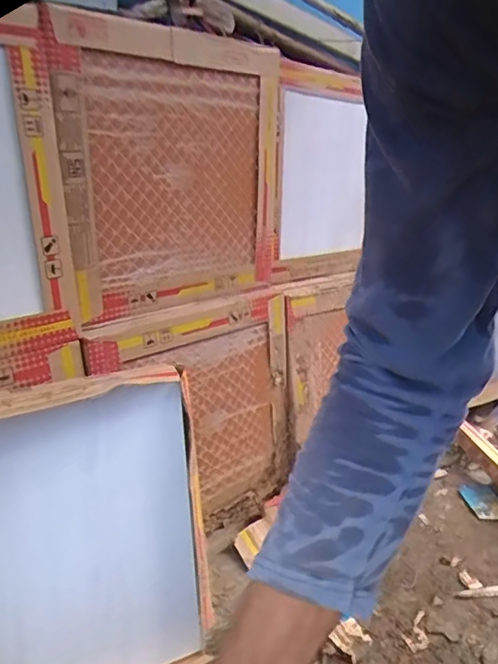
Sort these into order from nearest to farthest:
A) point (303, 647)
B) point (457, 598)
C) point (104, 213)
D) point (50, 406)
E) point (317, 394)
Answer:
point (303, 647)
point (50, 406)
point (104, 213)
point (457, 598)
point (317, 394)

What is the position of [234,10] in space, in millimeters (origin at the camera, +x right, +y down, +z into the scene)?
(-34, -751, 1255)

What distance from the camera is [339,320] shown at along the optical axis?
1482 millimetres

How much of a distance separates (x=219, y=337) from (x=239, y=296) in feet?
0.358

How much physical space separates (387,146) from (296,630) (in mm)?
291

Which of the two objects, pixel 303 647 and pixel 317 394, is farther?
pixel 317 394

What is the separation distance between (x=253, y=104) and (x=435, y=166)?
93.1 centimetres

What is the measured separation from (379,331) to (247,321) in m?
0.885

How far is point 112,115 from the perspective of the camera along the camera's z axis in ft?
3.010

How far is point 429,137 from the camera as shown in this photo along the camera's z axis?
28.1cm

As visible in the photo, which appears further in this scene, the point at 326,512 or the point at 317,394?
the point at 317,394

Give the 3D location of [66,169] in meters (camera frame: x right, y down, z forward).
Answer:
(-0.299, -0.267, 0.882)

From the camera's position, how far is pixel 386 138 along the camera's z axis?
0.298 meters

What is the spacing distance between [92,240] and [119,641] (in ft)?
2.381

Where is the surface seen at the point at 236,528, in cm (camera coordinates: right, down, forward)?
(-3.0, 47.4, 129.3)

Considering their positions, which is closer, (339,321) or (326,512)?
(326,512)

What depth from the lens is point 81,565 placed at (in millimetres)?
941

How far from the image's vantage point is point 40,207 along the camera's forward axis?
2.752 feet

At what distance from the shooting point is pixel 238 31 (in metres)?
1.240

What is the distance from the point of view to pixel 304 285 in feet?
4.641

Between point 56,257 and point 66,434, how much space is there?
291 millimetres

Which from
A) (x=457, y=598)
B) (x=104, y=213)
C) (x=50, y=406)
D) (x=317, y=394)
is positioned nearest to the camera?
(x=50, y=406)

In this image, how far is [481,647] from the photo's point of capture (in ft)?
3.500
